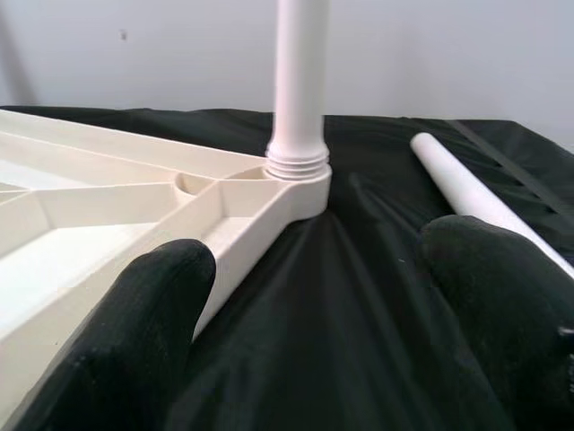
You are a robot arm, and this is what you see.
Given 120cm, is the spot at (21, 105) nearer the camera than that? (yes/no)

yes

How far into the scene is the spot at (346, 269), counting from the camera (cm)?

I'd say 26.9cm.

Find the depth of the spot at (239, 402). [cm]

17.2cm from the camera.

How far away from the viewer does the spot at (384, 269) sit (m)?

It's 0.273m away.

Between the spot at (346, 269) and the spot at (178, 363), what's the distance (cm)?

Looks like 20.5cm.

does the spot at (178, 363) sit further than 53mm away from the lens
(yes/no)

yes

